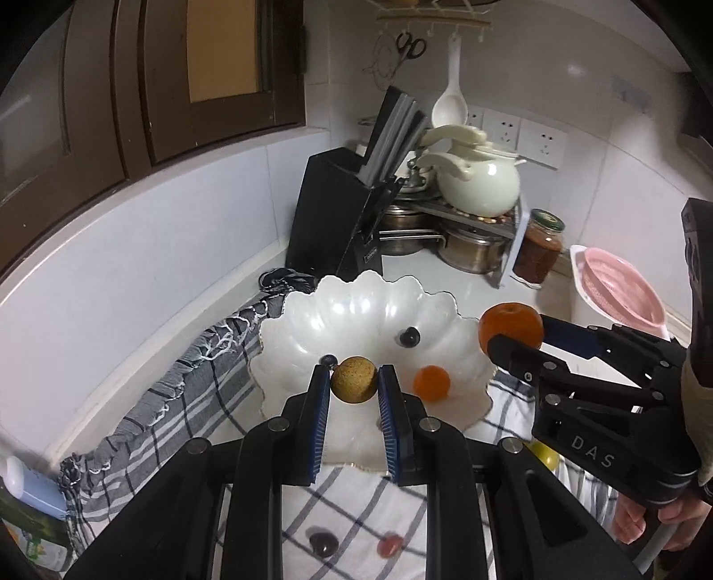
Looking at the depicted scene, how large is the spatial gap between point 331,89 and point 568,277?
2.311 feet

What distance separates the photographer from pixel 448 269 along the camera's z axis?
53.8 cm

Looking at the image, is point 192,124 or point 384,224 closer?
point 192,124

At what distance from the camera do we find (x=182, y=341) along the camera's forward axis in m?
0.353

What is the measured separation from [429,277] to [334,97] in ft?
1.412

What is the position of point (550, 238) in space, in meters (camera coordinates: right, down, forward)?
(0.391, -0.128, 0.432)

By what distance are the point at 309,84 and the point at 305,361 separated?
0.550 m

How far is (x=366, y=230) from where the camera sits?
397mm

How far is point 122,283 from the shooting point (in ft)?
0.837

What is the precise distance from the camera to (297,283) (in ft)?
1.528

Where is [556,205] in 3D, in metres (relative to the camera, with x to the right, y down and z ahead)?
(0.470, -0.226, 0.475)

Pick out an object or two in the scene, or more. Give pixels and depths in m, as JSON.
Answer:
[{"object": "checked cloth", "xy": [357, 504], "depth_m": 0.228}, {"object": "white scalloped bowl", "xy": [357, 312], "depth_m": 0.400}, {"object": "small brown longan", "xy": [354, 380], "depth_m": 0.117}, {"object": "green fruit", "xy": [545, 454], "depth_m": 0.212}]

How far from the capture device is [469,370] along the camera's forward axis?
313mm

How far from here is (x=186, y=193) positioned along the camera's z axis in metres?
0.298

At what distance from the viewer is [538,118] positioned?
0.382m

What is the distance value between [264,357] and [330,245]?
20.0 centimetres

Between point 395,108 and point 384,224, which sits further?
point 384,224

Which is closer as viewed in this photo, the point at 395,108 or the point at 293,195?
the point at 395,108
